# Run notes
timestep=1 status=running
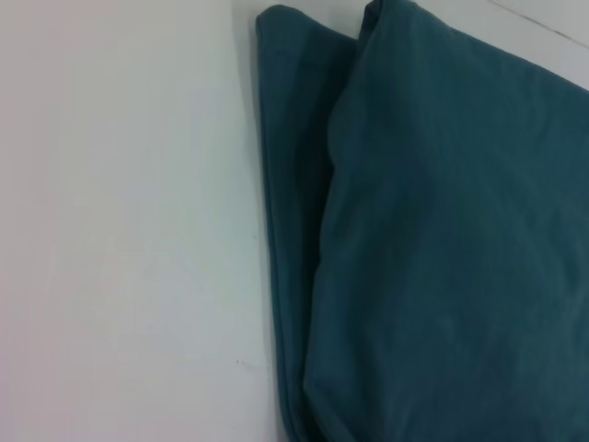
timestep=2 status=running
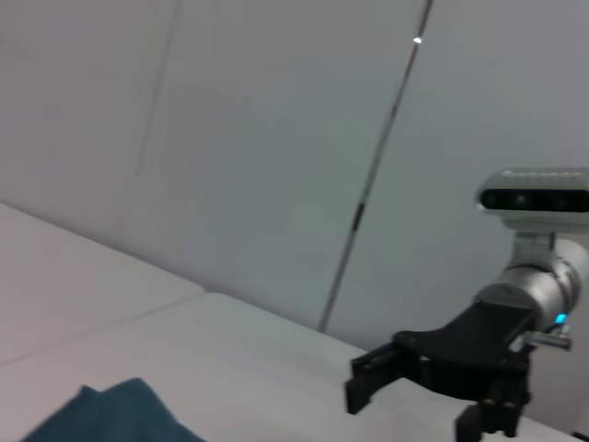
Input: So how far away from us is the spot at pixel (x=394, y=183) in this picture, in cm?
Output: ~77.9cm.
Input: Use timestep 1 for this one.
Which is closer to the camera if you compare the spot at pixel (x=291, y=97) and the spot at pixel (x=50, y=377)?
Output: The spot at pixel (x=50, y=377).
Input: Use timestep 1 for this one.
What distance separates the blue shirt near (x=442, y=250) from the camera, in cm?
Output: ~21.4cm.
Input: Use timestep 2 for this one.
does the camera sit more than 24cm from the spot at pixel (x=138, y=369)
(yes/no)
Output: Yes.
